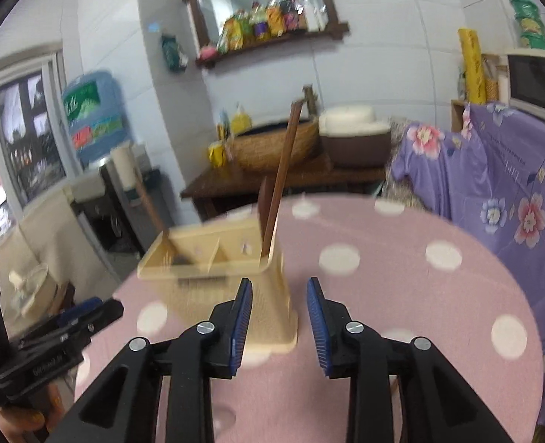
is pixel column 195, row 297 closer than 16 cm to the camera
Format: JSON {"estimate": false}
Work out how far pixel column 152, row 194 is from the camera's viewpoint. (in centimeters) Format: JSON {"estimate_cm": 95.3}
If I drew a straight line from pixel column 152, row 194 to pixel column 150, row 313, how long would it be? (in centimeters) Format: JSON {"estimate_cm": 74.4}
Which of pixel column 245, row 247 and pixel column 150, row 313 is at the greater distance from the camera? Format: JSON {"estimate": "pixel column 150, row 313"}
pixel column 82, row 246 further from lens than pixel column 419, row 261
Format: JSON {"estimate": true}
Based on this photo, what's the distance between pixel column 245, row 247 and pixel column 419, row 261? (in centimeters) Format: JSON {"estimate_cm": 28.2}
What depth would a depth sensor at the camera report for pixel column 198, row 129? (in centimeters) Format: JSON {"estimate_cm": 103.6}
So how far is pixel column 195, row 297 from pixel column 82, row 246? (in centimeters) Format: JSON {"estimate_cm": 106.0}
